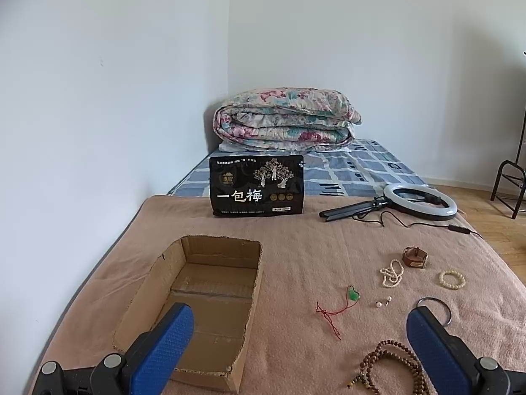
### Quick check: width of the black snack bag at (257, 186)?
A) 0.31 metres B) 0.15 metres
B

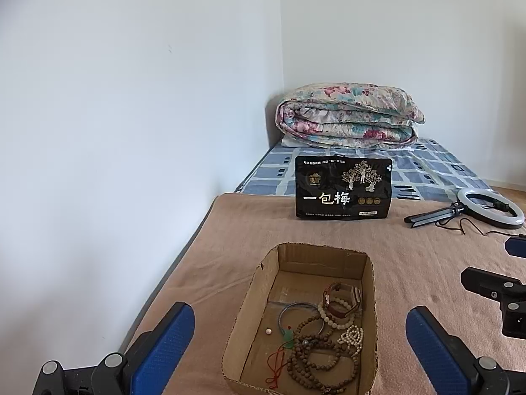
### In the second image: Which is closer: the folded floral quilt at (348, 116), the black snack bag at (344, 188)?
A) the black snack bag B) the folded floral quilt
A

